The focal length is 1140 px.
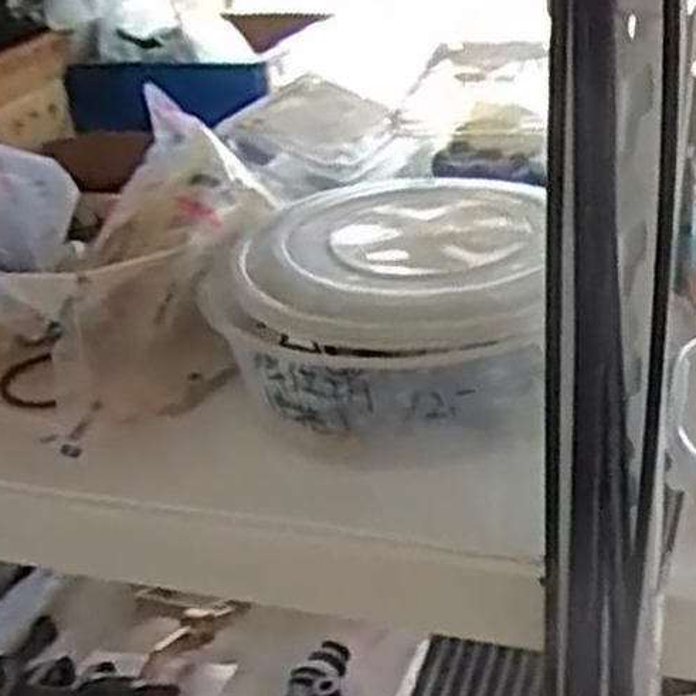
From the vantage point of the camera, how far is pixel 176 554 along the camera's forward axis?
623mm

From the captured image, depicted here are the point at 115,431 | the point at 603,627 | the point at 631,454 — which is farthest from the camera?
the point at 115,431

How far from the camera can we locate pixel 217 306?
0.665 m

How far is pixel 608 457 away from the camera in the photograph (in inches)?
19.38

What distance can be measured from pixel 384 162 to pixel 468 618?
0.396 m

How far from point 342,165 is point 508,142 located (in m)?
0.125

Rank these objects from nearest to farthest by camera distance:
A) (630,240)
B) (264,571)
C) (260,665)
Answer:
1. (630,240)
2. (264,571)
3. (260,665)

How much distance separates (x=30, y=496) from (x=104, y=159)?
0.363 meters

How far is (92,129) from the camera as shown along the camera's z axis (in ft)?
3.210

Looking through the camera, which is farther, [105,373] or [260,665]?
[260,665]

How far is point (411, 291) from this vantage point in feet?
2.025

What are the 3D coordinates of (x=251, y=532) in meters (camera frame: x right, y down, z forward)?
(-0.050, 0.097, 0.602)

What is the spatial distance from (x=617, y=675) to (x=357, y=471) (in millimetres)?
182

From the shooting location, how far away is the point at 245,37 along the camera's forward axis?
123.2cm

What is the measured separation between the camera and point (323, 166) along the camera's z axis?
878mm

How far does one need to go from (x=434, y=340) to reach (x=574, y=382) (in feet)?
0.415

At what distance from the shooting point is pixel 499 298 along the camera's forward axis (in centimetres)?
61.4

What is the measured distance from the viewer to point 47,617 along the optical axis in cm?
108.6

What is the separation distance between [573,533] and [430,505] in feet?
0.420

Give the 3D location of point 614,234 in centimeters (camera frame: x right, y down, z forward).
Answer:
(10.5, -4.5, 44.3)

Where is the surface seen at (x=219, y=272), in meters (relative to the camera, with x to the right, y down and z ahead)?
(-0.073, -0.043, 0.671)

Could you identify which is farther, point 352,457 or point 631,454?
point 352,457

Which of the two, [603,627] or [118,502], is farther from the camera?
[118,502]
